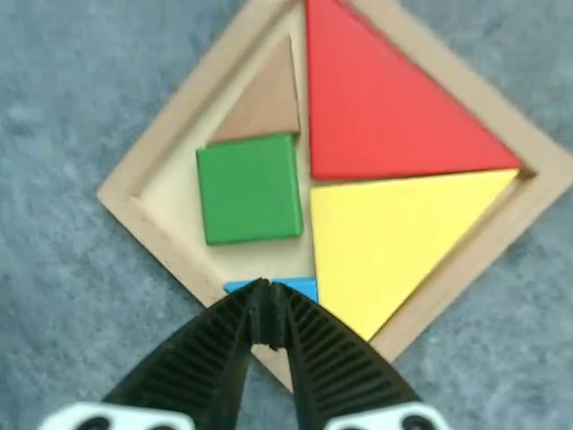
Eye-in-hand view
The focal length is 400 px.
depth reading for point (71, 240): 6.4 inches
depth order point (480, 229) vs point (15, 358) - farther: point (15, 358)
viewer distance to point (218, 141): 5.8 inches
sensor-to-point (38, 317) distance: 6.5 inches
